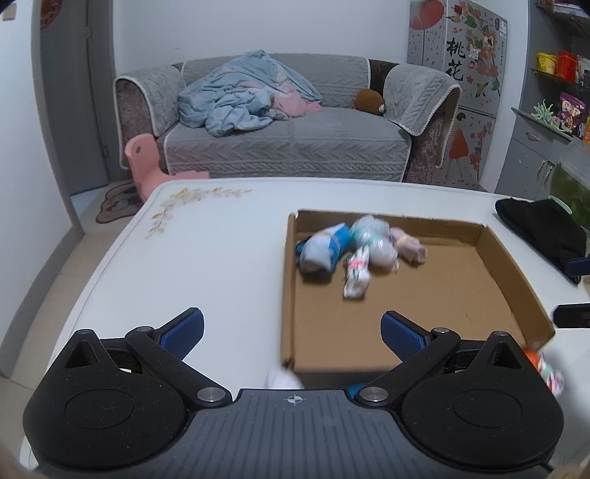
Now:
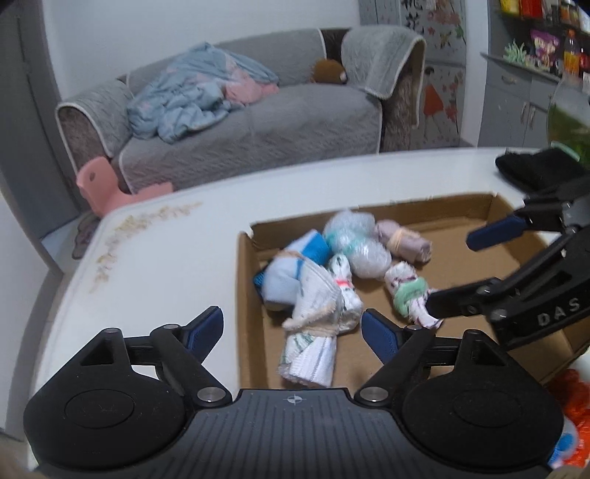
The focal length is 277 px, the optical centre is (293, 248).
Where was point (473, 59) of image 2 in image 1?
[504, 112]
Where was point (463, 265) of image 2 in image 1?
[449, 272]
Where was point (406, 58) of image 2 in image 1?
[441, 102]
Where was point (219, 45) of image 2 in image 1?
[274, 56]
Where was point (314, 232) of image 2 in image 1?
[343, 224]
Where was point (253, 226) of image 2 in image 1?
[299, 211]
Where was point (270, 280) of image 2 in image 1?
[310, 248]
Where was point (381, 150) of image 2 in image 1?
[403, 181]
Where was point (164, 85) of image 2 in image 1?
[217, 82]
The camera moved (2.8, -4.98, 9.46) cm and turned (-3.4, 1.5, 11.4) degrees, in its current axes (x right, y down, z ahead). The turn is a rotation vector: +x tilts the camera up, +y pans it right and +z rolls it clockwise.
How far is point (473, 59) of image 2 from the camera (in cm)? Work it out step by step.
Same point in image 1: (504, 112)
Lens distortion: too large to triangulate
Depth ≈ 105.0 cm
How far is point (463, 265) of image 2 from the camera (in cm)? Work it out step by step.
Same point in image 1: (449, 272)
Lens distortion: too large to triangulate
Depth ≈ 26.5 cm
